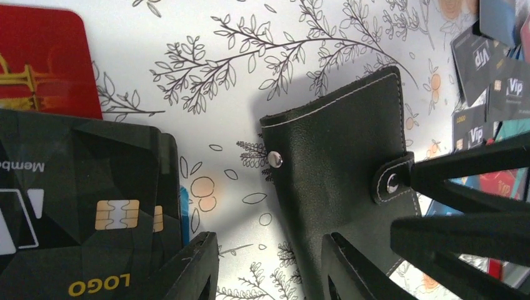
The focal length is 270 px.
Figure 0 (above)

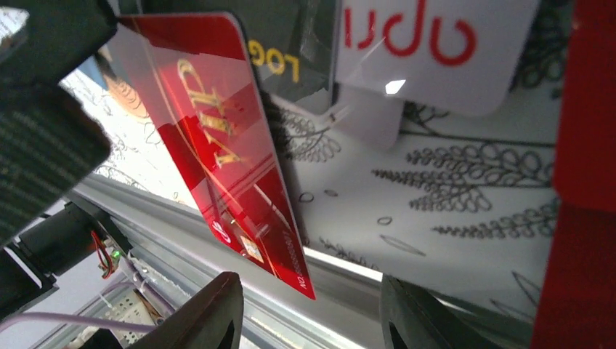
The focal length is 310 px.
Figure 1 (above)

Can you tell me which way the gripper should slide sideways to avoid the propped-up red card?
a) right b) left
a
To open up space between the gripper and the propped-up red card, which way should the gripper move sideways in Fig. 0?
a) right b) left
a
